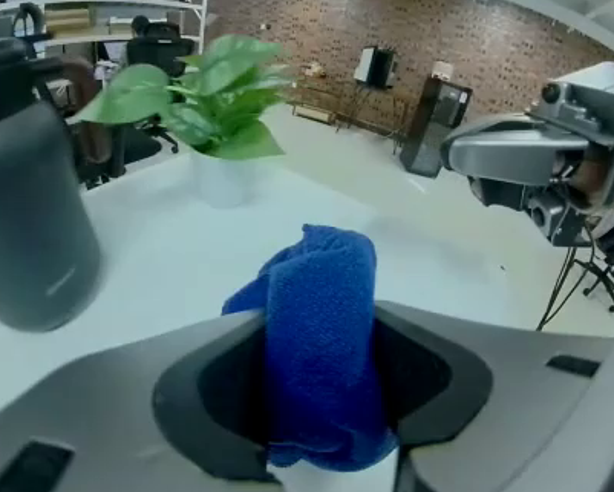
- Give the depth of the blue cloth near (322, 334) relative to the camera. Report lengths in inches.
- It's 3.5 in away.
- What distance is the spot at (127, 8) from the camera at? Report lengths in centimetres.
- It's 127.6 cm away.
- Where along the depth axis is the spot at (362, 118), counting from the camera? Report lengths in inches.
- Looks like 129.7 in.
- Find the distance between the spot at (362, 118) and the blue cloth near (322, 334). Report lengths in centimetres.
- About 392.2 cm, straight-line.
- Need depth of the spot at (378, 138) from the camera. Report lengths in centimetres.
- Somewhere near 306.3 cm.
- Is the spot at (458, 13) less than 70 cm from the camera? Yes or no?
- no
